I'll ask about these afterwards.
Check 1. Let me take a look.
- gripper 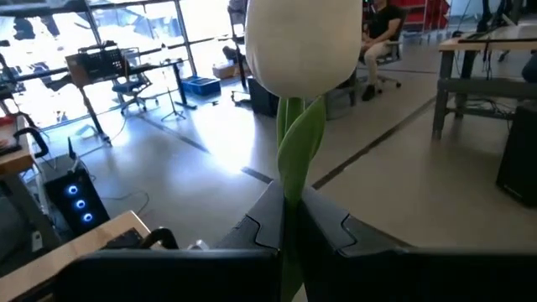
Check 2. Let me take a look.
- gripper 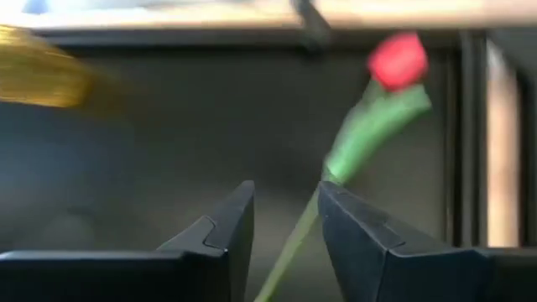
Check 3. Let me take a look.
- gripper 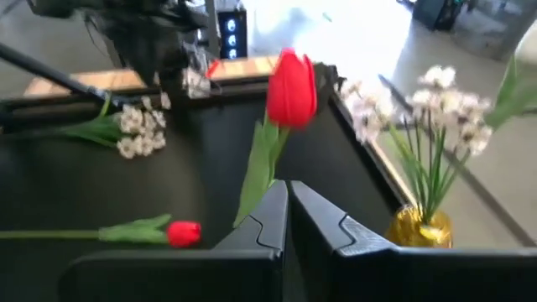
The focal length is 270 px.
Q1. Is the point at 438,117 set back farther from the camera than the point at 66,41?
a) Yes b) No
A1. b) No

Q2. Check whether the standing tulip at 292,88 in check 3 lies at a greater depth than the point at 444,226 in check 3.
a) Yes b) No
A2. b) No

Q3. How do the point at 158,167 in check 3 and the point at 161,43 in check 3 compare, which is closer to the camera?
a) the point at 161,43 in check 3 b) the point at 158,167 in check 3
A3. a) the point at 161,43 in check 3

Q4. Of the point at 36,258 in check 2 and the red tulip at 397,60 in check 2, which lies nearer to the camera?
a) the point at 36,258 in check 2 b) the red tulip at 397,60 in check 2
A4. a) the point at 36,258 in check 2

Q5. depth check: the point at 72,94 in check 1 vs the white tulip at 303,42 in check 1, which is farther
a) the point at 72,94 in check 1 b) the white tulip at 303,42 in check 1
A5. a) the point at 72,94 in check 1

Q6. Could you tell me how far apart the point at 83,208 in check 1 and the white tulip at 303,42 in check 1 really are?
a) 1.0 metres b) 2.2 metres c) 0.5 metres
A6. b) 2.2 metres

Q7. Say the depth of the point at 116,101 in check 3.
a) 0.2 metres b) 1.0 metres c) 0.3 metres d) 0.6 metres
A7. d) 0.6 metres

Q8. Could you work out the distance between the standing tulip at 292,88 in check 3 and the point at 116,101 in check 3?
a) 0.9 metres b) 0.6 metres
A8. b) 0.6 metres

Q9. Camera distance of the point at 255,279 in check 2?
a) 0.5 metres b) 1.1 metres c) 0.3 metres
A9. c) 0.3 metres

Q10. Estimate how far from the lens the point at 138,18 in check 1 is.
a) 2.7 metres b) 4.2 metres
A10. b) 4.2 metres

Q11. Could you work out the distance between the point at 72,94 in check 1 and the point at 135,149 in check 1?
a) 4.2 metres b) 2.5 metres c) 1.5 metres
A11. c) 1.5 metres

